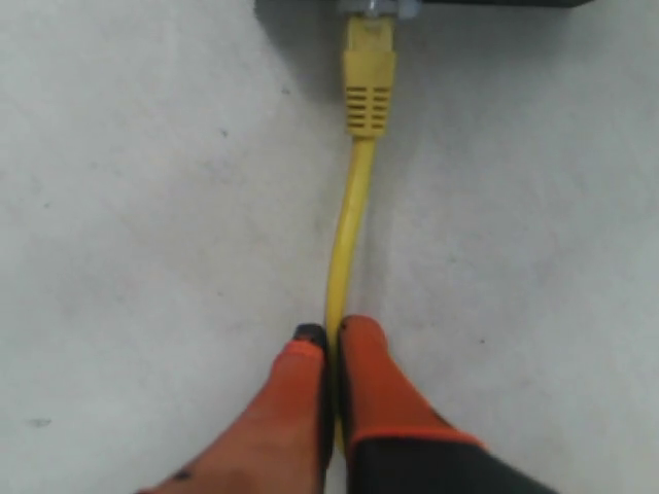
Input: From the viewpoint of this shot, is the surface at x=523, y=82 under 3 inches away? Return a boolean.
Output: False
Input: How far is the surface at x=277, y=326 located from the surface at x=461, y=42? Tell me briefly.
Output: They're about 3.5 inches apart.
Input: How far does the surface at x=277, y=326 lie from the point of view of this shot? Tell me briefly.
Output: Somewhere near 5.4 inches.
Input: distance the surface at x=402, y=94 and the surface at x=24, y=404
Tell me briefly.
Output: Just about 5.1 inches.
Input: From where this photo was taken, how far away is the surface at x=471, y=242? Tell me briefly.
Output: Approximately 5.5 inches.
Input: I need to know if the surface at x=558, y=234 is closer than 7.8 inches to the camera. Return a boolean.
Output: True
